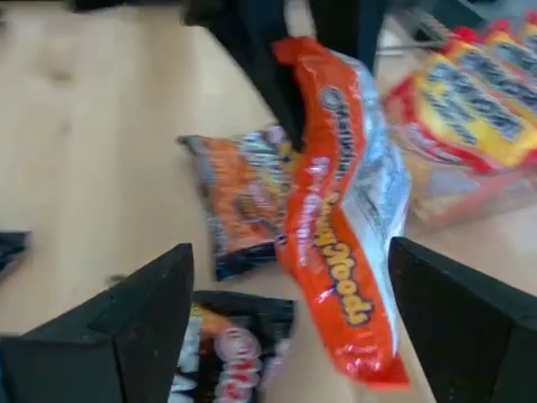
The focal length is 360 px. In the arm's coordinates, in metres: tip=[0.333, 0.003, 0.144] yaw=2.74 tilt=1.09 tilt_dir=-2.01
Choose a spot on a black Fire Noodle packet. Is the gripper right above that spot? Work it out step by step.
Black Fire Noodle packet: pixel (235, 346)
Spot straight below the gripper: (254, 380)
Offset right in the picture ≈ -0.011 m
Offset up in the picture ≈ 0.018 m
Picture right, in the arm's axes = (cos(yaw), sin(yaw)) = (cos(2.74), sin(2.74)) = (-0.920, 0.391)
Picture up, in the arm's axes = (-sin(yaw), cos(yaw)) = (-0.391, -0.920)
Move = offset right × picture right + offset up × picture up = -0.011 × (-0.920, 0.391) + 0.018 × (-0.391, -0.920) = (0.003, -0.021) m
Target = tip + move = (0.333, 0.003) + (0.003, -0.021) = (0.336, -0.018) m
Distance to move = √(0.003² + (-0.021)²) = 0.021 m
Lined up (within 0.02 m)? 0.021 ≥ 0.02, so no
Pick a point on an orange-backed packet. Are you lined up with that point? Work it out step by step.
Orange-backed packet: pixel (347, 200)
Spot straight below the gripper: (254, 380)
Offset right in the picture ≈ 0.027 m
Offset up in the picture ≈ 0.032 m
Picture right, in the arm's axes = (cos(yaw), sin(yaw)) = (cos(2.74), sin(2.74)) = (-0.920, 0.391)
Picture up, in the arm's axes = (-sin(yaw), cos(yaw)) = (-0.391, -0.920)
Move = offset right × picture right + offset up × picture up = 0.027 × (-0.920, 0.391) + 0.032 × (-0.391, -0.920) = (-0.037, -0.019) m
Target = tip + move = (0.333, 0.003) + (-0.037, -0.019) = (0.296, -0.016) m
Distance to move = √((-0.037)² + (-0.019)²) = 0.042 m
Lined up (within 0.02 m)? 0.042 ≥ 0.02, so no
